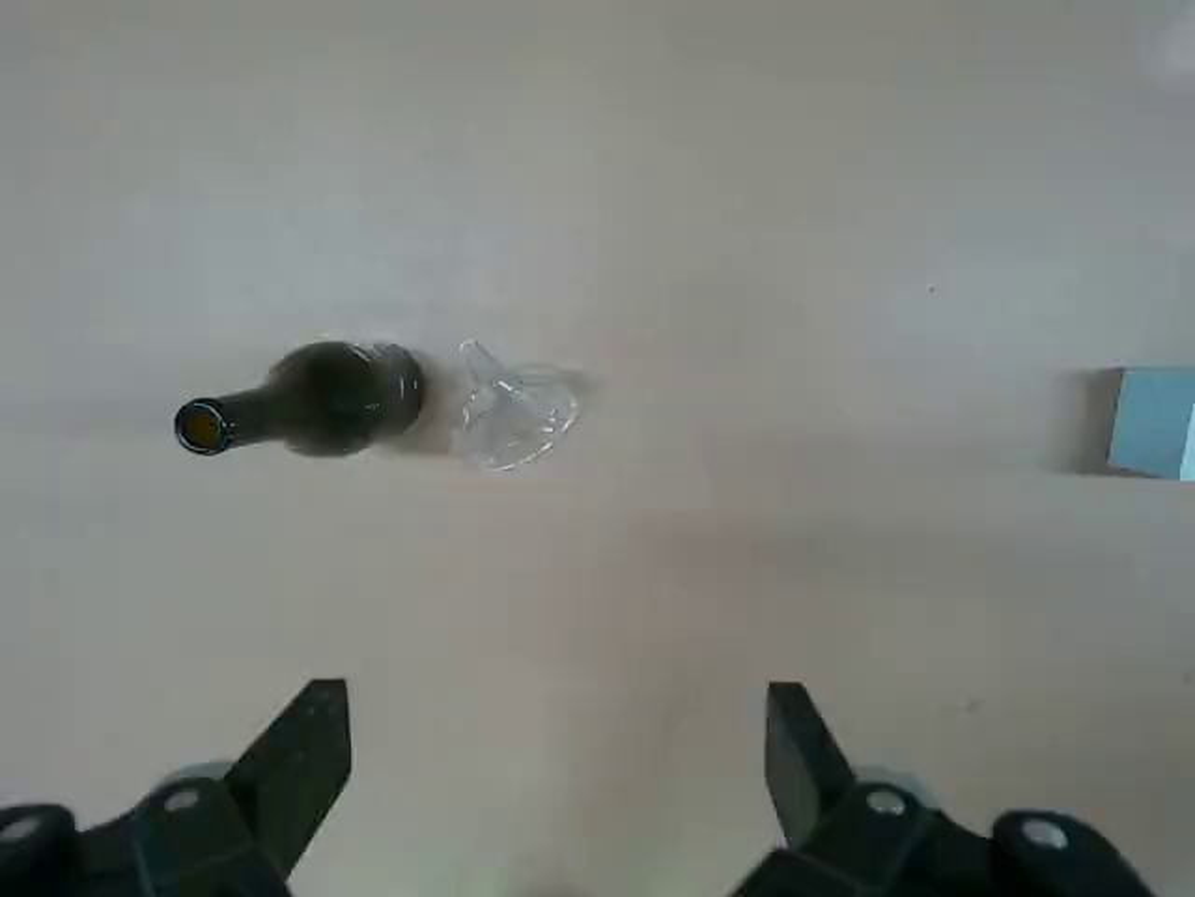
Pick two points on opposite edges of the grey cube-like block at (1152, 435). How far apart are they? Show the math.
Real span ≈ 9.1 cm
Edge pixels: (1152, 369), (1152, 475)
Span in pixels = 475 − 369 = 106 px
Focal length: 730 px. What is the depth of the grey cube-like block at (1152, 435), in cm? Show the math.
Distance from the camera = focal length × real span / span in pixels = 730 × 9.1 / 106 = 62.7 cm
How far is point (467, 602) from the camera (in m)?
0.675
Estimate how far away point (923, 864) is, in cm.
8.7
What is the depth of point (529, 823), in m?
0.709
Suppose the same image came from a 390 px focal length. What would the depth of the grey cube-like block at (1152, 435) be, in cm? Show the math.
Distance from the camera = focal length × real span / span in pixels = 390 × 9.1 / 106 = 33.5 cm
